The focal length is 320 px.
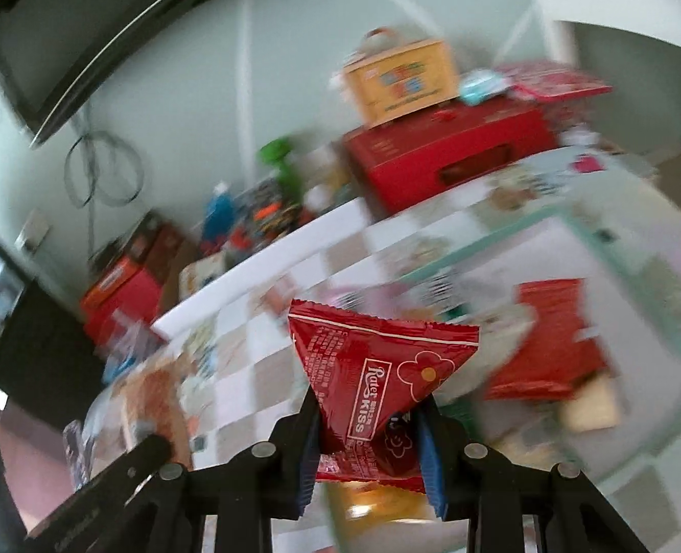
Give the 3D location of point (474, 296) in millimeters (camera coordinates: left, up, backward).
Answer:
(-123, -17, -271)

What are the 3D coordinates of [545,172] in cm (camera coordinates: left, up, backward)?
(-26.2, 14.5, -33.3)

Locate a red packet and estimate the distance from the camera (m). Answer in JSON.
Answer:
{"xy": [368, 383], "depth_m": 0.098}

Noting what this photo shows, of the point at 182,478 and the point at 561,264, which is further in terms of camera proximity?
the point at 561,264

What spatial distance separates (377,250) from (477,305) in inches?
5.83

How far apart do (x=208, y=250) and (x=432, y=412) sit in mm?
612

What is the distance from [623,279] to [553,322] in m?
0.092

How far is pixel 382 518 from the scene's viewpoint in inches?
6.18

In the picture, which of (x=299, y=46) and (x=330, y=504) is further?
(x=299, y=46)

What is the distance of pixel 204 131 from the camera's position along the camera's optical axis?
0.588m

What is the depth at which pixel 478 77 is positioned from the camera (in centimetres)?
47.8

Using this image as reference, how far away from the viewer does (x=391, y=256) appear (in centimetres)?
35.9

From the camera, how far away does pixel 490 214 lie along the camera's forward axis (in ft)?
1.087

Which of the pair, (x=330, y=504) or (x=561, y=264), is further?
(x=561, y=264)

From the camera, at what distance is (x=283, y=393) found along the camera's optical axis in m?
0.306

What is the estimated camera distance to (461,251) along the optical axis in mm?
283

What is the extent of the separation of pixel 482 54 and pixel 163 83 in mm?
698

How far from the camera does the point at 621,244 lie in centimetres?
20.5
